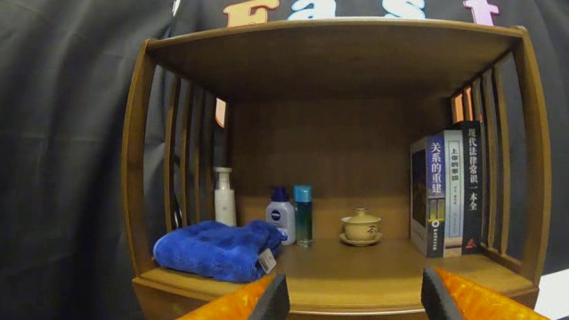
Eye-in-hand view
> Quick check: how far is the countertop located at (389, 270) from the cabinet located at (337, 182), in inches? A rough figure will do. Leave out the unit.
12
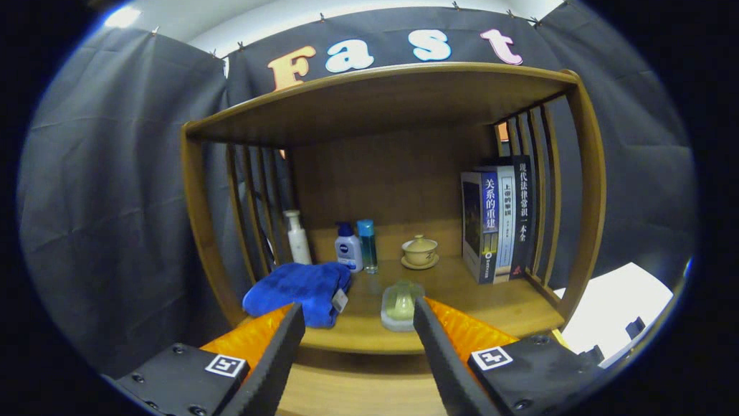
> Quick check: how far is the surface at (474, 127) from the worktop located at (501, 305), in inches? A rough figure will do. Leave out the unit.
19
